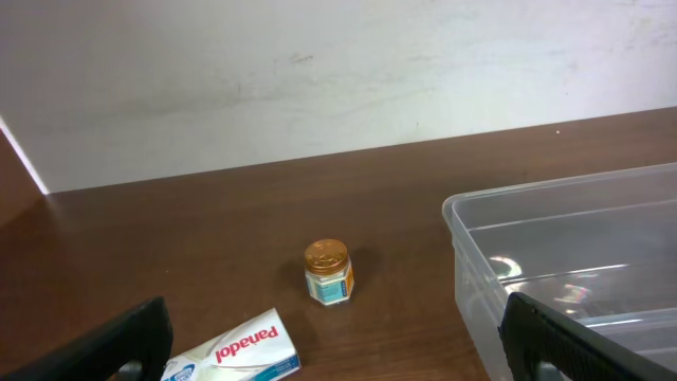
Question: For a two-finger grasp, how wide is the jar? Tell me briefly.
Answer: roughly 4.3 cm

